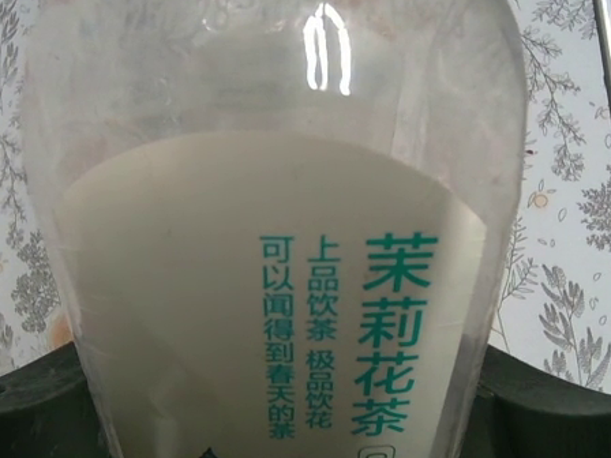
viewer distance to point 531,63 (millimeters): 338
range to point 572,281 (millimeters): 319
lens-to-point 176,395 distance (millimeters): 69
